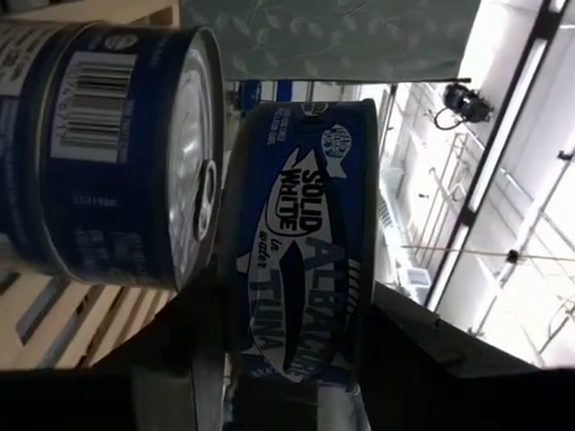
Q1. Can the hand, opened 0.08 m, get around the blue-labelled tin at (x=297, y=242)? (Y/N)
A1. Y

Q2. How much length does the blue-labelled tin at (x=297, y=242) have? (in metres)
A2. 0.065 m

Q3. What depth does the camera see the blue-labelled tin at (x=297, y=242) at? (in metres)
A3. 0.083 m

